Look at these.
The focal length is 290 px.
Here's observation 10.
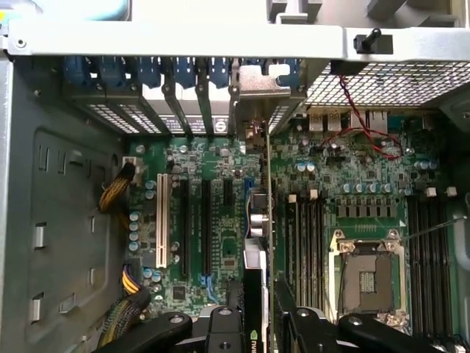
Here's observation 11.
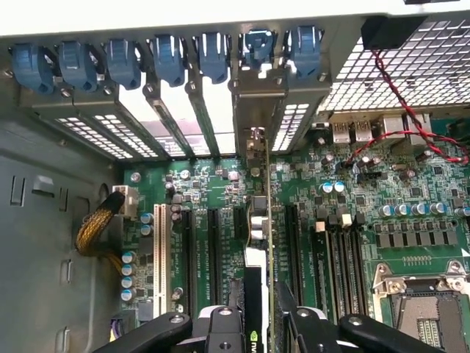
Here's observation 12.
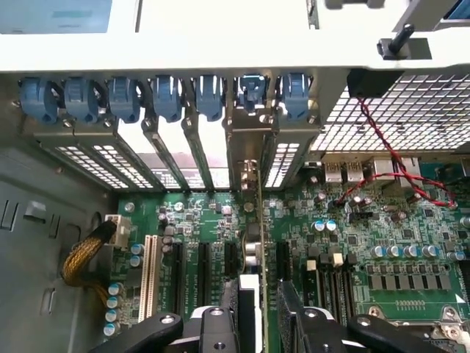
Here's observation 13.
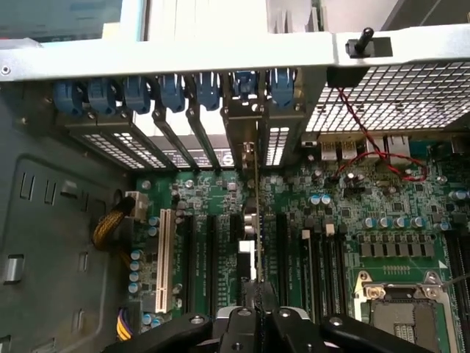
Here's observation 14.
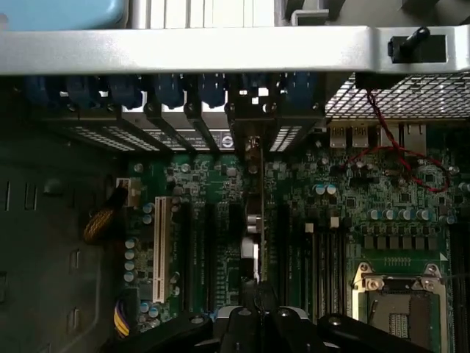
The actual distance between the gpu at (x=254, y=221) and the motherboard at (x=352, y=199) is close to 11 centimeters.
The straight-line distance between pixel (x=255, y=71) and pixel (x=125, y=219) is 19 centimeters.
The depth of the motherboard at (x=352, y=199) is 24 centimeters.
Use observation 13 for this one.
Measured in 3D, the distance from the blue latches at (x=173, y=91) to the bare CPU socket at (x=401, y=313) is 24 centimeters.
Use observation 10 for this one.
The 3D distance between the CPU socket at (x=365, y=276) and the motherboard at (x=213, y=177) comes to 18 centimeters.
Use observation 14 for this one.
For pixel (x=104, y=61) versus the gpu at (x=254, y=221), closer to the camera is pixel (x=104, y=61).
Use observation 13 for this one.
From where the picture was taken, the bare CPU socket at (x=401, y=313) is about 23 centimeters away.
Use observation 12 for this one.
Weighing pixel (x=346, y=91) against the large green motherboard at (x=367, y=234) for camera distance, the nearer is pixel (x=346, y=91).
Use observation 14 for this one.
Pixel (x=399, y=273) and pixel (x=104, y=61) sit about 26 centimeters from each other.
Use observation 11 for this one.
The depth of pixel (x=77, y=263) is 18 centimeters.
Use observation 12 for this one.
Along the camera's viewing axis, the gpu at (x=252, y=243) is 17 centimeters out.
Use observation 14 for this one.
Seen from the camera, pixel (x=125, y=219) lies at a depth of 25 centimeters.
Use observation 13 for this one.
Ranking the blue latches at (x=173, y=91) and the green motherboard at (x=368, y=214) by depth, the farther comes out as the green motherboard.
